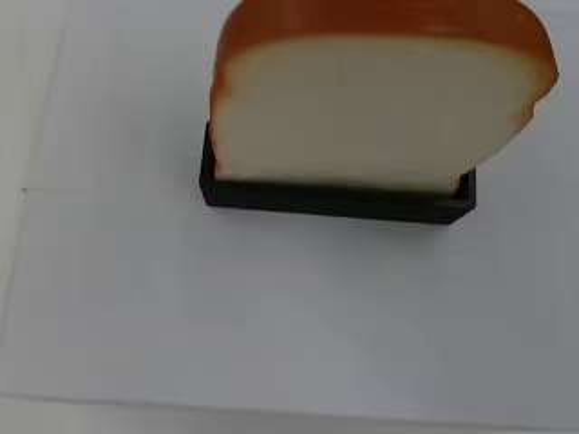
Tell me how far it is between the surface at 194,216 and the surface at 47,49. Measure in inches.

Approx. 6.6 inches.

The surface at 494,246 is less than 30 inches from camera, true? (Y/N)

Y.

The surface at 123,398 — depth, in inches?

Approx. 12.7 inches.

